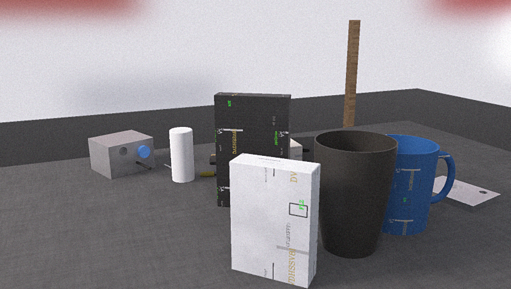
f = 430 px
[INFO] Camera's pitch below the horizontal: 17 deg
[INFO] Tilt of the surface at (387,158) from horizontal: 88 deg
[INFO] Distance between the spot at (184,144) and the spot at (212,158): 0.13 m
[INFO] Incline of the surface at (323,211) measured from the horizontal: 82 deg
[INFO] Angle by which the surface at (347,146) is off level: 87 deg
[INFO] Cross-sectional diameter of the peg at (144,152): 0.02 m
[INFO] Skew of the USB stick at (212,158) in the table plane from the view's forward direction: 3 deg
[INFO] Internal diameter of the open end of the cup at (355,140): 0.09 m
